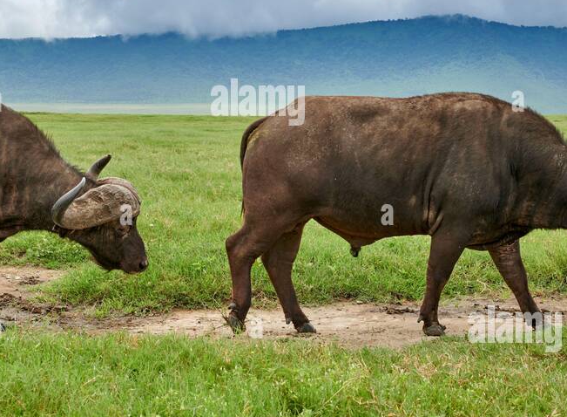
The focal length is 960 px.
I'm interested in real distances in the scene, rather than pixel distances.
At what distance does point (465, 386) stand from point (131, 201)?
450cm

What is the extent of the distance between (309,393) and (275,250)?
13.3ft

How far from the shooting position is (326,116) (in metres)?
10.8

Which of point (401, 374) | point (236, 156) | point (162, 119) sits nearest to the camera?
point (401, 374)

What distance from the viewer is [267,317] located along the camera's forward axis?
37.8ft

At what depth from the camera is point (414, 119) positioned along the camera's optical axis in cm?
1082

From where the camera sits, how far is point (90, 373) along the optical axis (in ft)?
25.0

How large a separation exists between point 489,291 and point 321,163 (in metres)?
3.57

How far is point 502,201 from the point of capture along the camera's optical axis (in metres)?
10.8

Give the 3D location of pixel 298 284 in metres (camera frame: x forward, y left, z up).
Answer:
(12.51, -0.19, -0.98)

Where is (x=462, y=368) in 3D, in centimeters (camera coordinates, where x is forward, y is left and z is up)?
(797, -146, -129)

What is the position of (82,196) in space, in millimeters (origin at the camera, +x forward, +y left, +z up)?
(10320, 2166, 127)

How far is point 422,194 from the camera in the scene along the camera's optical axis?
35.1 ft

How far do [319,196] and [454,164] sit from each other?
1.52 meters

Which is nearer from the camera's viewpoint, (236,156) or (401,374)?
(401,374)

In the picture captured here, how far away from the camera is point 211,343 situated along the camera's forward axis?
28.7ft

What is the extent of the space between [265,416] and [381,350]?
2627mm

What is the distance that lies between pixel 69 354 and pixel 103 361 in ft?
1.24

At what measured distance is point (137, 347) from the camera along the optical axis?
27.6 ft

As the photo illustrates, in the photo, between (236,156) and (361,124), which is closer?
(361,124)

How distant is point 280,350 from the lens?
8615 millimetres

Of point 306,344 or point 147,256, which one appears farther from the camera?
point 147,256

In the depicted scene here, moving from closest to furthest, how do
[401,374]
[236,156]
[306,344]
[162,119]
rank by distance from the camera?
[401,374], [306,344], [236,156], [162,119]
